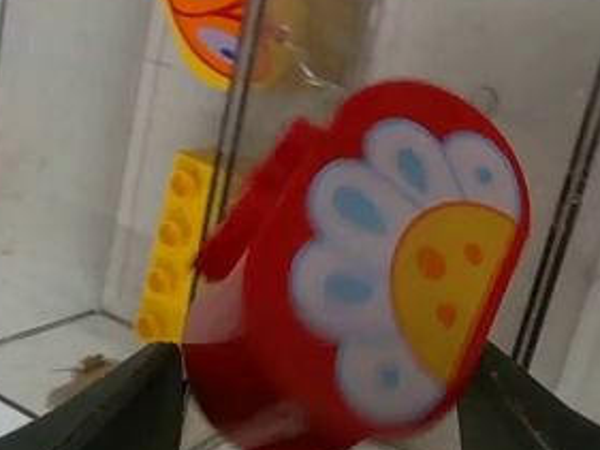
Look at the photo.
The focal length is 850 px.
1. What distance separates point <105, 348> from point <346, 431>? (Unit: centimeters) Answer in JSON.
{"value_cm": 17.6}
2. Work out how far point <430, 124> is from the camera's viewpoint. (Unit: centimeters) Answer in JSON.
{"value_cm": 14.1}
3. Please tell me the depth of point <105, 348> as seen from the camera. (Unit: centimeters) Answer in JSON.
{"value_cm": 28.5}
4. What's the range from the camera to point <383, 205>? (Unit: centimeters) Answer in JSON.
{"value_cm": 13.3}
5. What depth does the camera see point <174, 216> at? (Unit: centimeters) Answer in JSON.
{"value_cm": 25.9}
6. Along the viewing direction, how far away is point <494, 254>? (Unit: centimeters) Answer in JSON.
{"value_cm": 13.5}
